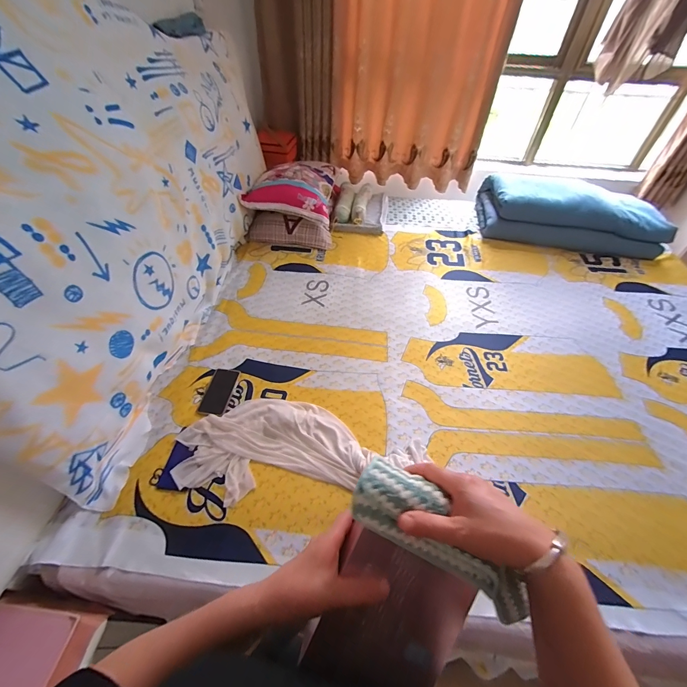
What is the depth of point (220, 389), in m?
0.977
